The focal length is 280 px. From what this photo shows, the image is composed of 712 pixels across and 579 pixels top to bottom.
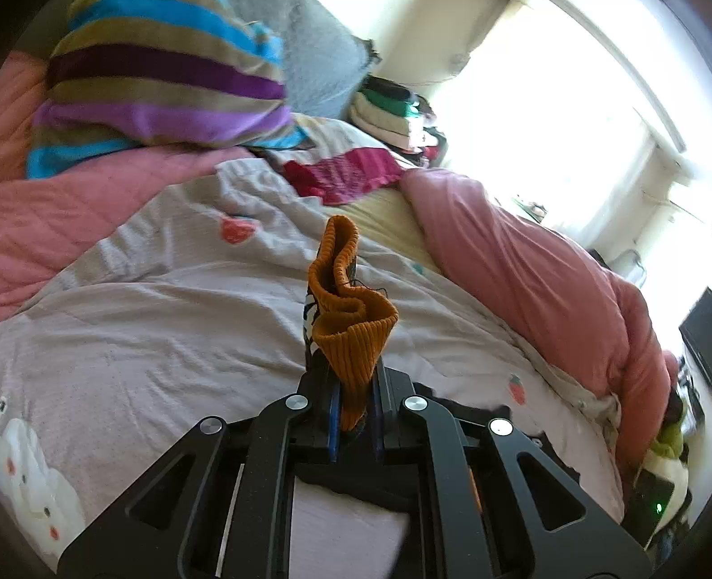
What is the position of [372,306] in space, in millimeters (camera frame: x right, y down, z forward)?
(6, 6, 98)

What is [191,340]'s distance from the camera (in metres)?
0.240

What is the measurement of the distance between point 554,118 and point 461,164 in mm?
1178

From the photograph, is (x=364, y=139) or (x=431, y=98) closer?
(x=364, y=139)

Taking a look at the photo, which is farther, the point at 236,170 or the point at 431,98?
the point at 431,98

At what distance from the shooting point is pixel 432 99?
208.6 cm

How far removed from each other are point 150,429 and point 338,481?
0.550ft

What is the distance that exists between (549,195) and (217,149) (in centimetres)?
315.4

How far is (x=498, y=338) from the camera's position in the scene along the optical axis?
1.741 feet

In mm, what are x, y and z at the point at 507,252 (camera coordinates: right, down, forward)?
(336, -80, 544)

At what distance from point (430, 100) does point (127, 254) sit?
8.943ft

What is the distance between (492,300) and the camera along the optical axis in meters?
0.571

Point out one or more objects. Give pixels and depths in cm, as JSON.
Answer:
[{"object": "bed", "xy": [144, 348], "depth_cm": 20.3}]

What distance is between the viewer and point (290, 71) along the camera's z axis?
746mm

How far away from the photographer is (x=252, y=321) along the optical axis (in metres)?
0.283

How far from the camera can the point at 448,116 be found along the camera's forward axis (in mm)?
2145

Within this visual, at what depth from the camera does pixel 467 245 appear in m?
0.582

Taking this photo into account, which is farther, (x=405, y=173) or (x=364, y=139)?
(x=405, y=173)
